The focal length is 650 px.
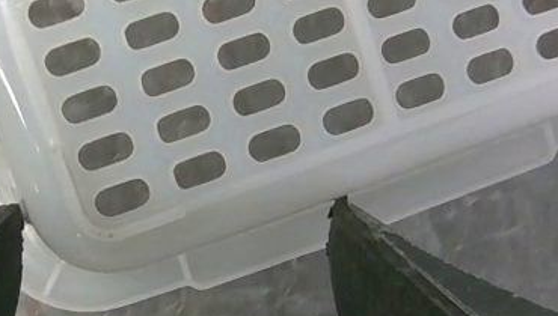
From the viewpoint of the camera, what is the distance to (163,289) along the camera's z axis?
0.23 m

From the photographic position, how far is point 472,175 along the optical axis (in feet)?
0.83

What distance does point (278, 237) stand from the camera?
0.779 feet

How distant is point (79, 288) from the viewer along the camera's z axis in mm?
222

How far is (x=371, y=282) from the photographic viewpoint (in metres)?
0.11

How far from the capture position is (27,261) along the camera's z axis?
217 millimetres
